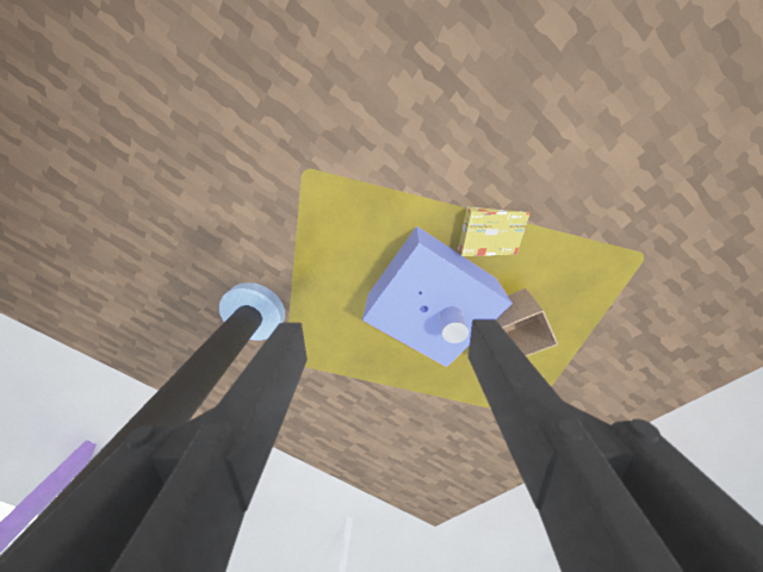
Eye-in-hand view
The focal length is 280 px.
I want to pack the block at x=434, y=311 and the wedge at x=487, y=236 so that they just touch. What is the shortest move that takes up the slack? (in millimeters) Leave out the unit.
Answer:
5
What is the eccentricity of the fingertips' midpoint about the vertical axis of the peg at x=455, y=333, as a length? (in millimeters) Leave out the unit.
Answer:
133
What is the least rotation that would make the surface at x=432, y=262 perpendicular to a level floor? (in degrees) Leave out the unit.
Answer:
90
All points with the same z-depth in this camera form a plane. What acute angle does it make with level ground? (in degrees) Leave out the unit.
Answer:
28
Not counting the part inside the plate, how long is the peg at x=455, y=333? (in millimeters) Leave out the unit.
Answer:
32
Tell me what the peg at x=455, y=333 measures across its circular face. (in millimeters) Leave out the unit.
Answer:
27
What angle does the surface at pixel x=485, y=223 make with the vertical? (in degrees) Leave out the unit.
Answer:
71
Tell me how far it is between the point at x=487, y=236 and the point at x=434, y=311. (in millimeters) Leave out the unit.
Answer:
108
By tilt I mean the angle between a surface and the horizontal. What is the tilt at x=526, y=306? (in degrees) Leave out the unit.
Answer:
90
